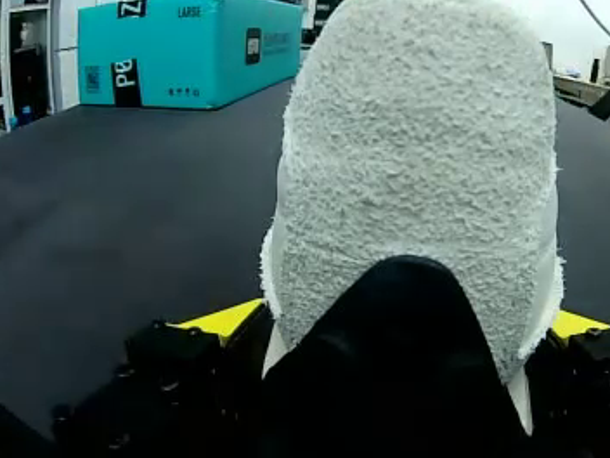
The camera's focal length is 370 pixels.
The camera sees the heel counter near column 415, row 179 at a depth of 0.06 m.
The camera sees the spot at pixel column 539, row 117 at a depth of 0.06 m.
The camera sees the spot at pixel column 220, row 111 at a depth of 0.46 m.
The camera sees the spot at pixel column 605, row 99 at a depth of 1.63 m.
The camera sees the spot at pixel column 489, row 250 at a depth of 0.06 m.
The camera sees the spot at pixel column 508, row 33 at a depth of 0.05 m.
